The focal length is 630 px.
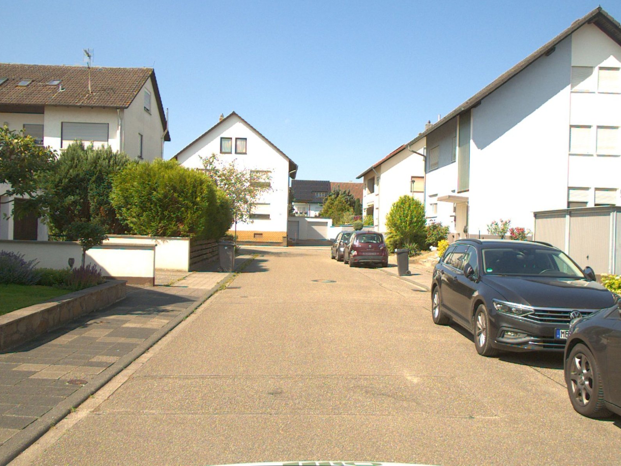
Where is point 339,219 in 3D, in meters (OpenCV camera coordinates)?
(3.42, -1.50, 75.32)

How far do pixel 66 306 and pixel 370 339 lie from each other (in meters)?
4.54

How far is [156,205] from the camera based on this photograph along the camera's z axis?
70.8ft

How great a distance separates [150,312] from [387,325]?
13.7 ft

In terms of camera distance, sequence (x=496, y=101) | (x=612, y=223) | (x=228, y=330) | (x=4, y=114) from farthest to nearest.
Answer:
1. (x=4, y=114)
2. (x=496, y=101)
3. (x=612, y=223)
4. (x=228, y=330)

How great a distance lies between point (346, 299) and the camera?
46.4 feet

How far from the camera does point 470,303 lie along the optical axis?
8946mm

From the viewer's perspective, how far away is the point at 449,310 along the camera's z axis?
10284 mm

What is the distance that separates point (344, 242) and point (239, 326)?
23.7 meters

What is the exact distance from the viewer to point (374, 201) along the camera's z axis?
60.9m

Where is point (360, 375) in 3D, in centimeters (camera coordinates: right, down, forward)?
(54, 146, 677)

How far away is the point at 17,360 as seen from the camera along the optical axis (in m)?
7.06

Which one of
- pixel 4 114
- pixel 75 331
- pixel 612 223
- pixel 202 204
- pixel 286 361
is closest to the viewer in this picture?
pixel 286 361

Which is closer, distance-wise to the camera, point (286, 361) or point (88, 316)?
point (286, 361)

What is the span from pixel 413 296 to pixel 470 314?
6946mm

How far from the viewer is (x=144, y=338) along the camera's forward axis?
872 cm

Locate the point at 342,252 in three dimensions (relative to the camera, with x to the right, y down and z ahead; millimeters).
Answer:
(1697, 1019, 33635)

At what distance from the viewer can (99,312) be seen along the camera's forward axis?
11.0m

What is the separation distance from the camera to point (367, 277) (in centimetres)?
2230

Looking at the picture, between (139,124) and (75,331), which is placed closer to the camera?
(75,331)

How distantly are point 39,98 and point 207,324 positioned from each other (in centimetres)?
2702

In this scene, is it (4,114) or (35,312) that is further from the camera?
(4,114)

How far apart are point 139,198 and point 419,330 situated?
14.0m
